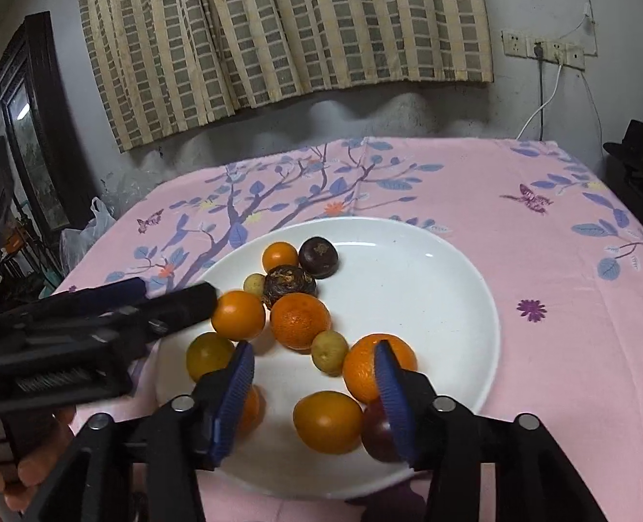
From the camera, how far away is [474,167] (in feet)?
1.30

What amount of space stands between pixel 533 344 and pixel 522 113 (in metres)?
0.95

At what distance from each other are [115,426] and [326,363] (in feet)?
0.46

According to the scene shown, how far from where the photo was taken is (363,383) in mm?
154

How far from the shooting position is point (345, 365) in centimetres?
16.8

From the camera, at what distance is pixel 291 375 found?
0.662 feet

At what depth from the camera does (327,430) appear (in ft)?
0.45

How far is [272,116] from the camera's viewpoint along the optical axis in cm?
94.2

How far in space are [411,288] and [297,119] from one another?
2.862ft

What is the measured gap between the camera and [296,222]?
0.36m

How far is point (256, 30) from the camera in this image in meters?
0.65

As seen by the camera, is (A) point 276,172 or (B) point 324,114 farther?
(B) point 324,114

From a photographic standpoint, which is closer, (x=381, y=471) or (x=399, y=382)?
(x=399, y=382)

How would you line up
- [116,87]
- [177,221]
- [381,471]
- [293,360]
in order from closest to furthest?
[381,471], [293,360], [177,221], [116,87]

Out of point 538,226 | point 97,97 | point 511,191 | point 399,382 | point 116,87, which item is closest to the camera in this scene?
point 399,382

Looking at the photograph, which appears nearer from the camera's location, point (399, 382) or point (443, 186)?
point (399, 382)

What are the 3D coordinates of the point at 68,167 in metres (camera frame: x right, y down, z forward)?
(-1.242, -0.479, 1.025)

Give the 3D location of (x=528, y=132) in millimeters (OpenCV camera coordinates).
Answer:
(693, -435, 756)

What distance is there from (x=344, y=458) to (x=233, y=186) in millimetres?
468

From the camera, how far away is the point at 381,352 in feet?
0.36

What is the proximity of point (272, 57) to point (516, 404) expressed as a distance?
91.7 centimetres

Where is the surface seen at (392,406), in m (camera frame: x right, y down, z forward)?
(0.024, 0.048, 0.089)

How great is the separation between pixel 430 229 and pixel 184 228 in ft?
1.14
